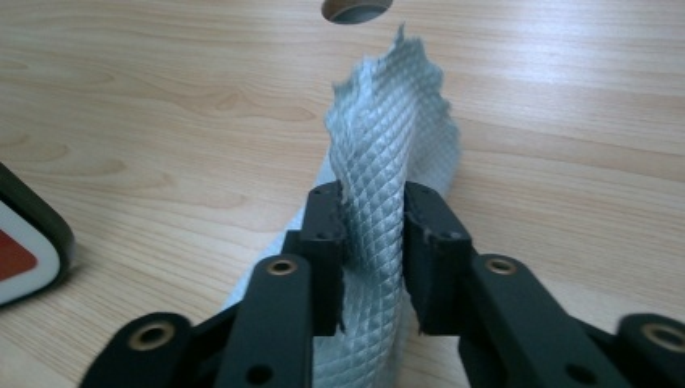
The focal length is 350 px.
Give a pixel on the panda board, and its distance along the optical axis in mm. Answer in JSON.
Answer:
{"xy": [25, 251], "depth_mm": 146}

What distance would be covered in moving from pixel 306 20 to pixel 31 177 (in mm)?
197

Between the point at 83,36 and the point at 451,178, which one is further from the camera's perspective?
the point at 83,36

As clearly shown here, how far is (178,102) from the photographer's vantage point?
0.218 meters

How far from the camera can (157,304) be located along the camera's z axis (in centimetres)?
14.9

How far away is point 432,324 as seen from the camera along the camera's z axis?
76 millimetres

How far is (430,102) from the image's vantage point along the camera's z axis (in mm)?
107

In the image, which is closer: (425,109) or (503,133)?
(425,109)

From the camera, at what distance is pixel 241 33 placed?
0.247 m

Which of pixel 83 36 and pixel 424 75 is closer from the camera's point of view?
pixel 424 75

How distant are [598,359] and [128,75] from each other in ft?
0.959

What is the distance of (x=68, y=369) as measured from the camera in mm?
141

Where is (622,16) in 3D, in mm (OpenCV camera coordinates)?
(148, -93, 183)

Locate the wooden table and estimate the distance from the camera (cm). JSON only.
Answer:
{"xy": [162, 97], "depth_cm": 22.4}

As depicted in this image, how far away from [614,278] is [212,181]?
17.3 cm

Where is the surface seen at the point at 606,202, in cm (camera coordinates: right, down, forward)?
(10.2, 0.4, 13.4)

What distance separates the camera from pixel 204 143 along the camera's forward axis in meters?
0.194

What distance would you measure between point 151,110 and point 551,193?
8.84 inches

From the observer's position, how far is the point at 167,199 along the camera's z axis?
0.178m
